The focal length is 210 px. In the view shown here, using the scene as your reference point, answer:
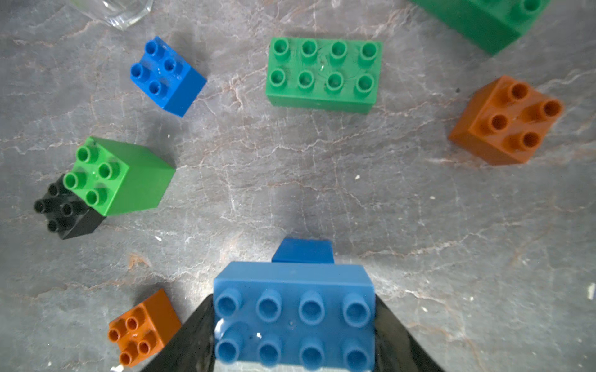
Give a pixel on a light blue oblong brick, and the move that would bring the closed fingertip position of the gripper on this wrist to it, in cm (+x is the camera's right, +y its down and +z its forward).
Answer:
[293, 290], offset (0.0, -1.2, -1.4)

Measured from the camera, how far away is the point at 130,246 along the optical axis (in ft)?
0.526

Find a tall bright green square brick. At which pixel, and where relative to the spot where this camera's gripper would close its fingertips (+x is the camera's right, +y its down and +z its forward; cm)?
(119, 175), offset (-9.7, -5.6, 2.1)

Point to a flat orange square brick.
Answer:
(142, 327)

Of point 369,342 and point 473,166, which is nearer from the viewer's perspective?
point 369,342

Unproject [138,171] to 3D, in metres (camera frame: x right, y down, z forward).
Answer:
(-0.091, -0.008, 0.123)

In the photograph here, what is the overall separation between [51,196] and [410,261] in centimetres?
24.1

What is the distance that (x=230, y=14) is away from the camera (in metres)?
0.145

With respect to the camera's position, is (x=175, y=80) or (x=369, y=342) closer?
(x=369, y=342)

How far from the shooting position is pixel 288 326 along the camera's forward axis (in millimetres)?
80

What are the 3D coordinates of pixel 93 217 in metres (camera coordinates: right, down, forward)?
(-0.144, 0.022, 0.151)

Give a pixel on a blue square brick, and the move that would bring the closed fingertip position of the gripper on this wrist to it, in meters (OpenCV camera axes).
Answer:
(168, 75), offset (-0.079, -0.115, 0.036)

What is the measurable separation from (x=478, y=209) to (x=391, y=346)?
4.16 inches

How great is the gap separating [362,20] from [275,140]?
90 mm

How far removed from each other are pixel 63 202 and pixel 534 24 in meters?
0.319

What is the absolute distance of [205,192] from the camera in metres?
0.151

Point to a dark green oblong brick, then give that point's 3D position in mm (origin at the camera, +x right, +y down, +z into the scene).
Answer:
(322, 73), at (17, -59, 118)

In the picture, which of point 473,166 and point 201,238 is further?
point 201,238

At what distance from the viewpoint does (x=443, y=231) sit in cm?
12.9

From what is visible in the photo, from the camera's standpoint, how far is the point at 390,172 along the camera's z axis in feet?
0.437

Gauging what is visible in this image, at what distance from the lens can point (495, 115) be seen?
0.104 metres

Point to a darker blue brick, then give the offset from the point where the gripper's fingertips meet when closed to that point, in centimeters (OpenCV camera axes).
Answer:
(303,251), offset (0.6, -1.4, 2.7)

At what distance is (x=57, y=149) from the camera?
0.550 ft
